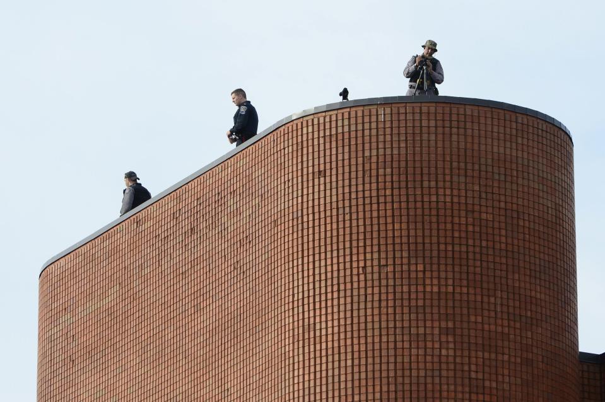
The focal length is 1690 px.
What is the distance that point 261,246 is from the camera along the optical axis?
143ft

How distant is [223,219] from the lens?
4566 centimetres

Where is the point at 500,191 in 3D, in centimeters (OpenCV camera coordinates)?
(491, -23, 4175)

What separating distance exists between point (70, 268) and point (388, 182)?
14.3 metres

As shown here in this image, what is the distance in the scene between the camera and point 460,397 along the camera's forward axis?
39.8 meters

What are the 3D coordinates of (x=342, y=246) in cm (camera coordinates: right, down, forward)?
(97, 112, 4125)

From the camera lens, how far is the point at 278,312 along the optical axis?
42.1m

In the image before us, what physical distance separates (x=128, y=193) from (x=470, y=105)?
13195mm

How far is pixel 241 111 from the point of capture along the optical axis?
46531 millimetres

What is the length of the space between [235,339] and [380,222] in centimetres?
556

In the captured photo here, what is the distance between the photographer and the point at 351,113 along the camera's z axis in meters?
42.2

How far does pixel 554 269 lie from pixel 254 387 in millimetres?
8125

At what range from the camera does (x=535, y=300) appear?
4150 centimetres

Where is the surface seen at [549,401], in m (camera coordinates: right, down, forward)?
(6.00, 4.89, 41.00)

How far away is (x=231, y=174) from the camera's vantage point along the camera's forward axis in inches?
1799

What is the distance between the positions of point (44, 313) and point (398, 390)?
16902 millimetres

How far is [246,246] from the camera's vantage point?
145ft

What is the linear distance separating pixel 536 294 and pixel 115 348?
43.9ft
